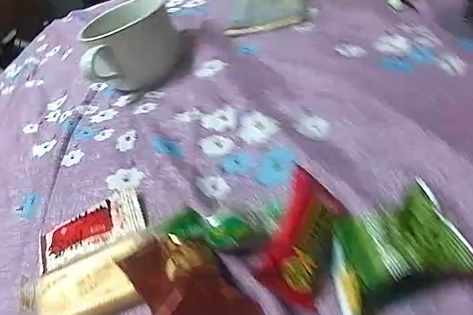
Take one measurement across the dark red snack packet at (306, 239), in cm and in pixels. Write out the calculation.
Real size ≈ 2.5 cm
Opposite edges: (277, 228), (329, 248)
Apparent size = √((329 - 277)² + (248 - 228)²) = 56 px
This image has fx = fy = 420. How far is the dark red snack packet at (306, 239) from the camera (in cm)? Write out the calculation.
Depth = focal length · real size / apparent size = 420 · 2.5 / 56 = 18.8 cm
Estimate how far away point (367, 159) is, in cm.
21.7
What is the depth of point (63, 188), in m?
0.294
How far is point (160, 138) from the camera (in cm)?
28.6
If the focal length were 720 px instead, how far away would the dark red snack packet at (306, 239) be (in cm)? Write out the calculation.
Depth = focal length · real size / apparent size = 720 · 2.5 / 56 = 32.1 cm
